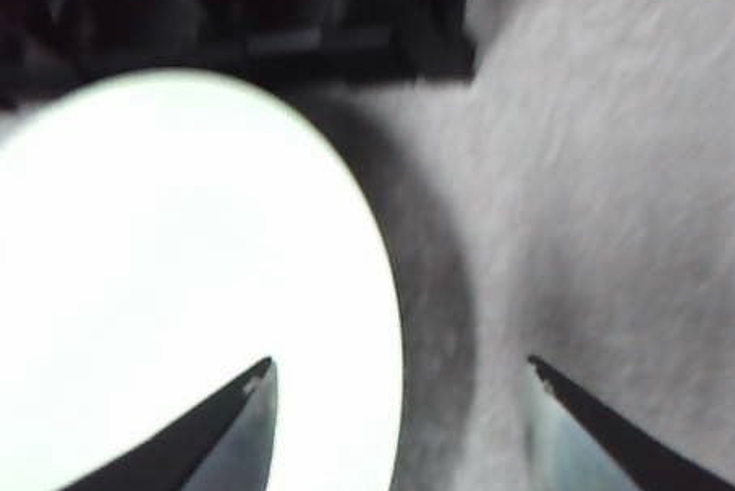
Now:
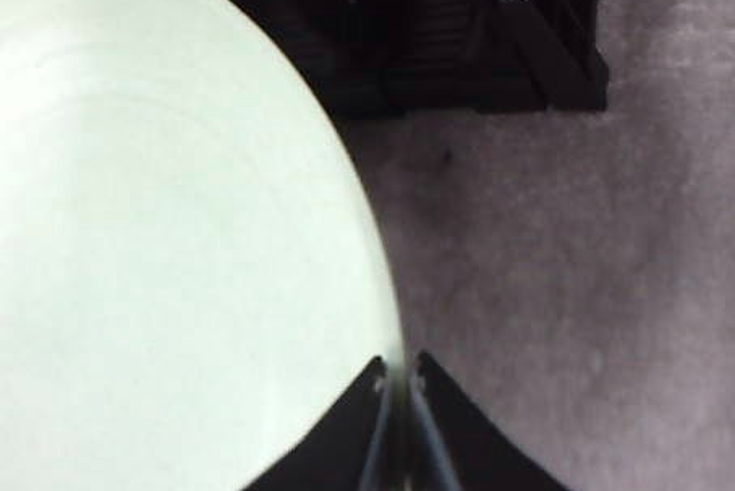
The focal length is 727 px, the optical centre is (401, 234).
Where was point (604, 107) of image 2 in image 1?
[472, 81]
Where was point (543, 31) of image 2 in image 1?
out of view
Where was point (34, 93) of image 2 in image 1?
out of view
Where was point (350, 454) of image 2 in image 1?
on the gripper
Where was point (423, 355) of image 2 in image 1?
on the gripper
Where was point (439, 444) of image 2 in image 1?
on the gripper
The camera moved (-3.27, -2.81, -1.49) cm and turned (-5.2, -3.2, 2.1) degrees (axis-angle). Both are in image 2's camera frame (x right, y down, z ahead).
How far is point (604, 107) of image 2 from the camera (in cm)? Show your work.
Same point in image 1: (472, 81)
Lens distortion: small
Corrected for the turn = (472, 81) rotated by (5.2, 3.2, -2.1) degrees = (508, 6)
Parallax in y = 6 - 107 = -101 px
Pixels from centre = 6 - 234 = -228 px
Depth = (focal length * move down - pixels from centre * move ahead) / parallax = (727 * (-2.81) - (-228) * (-1.49)) / (-101) = (-2042.87 - 339.72) / (-101) = -2382.59 / (-101) = 23.6 cm
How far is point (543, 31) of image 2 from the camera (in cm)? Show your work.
Same point in image 1: out of view, so can't triangulate
Estimated depth: about 18.2 cm
